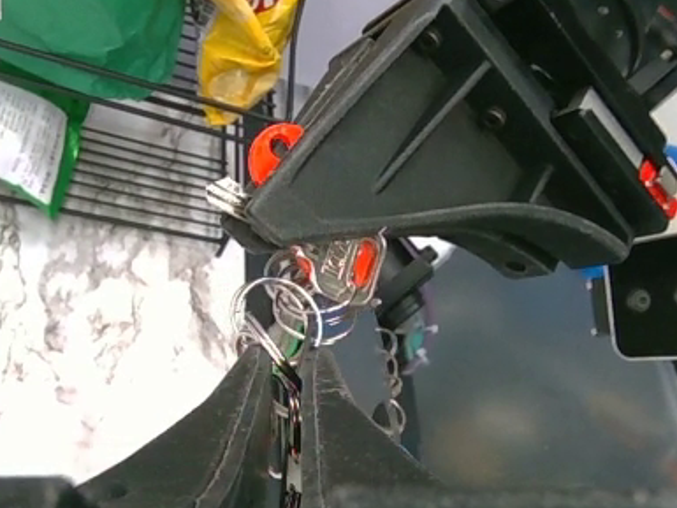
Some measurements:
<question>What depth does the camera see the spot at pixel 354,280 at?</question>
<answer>18.2 centimetres</answer>
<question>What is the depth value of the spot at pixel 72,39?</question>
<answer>44.0 centimetres</answer>
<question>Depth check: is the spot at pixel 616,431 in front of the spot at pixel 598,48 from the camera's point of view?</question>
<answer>No</answer>
